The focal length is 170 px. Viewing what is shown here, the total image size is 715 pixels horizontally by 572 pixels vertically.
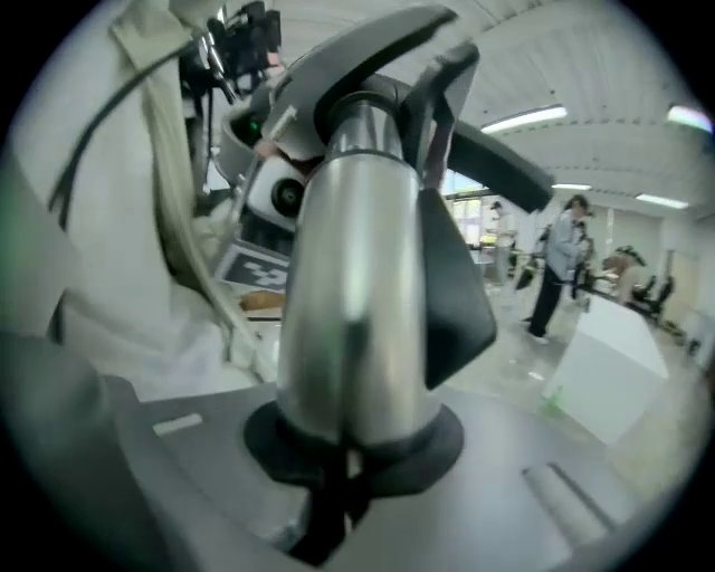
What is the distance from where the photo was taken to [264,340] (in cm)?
155.1
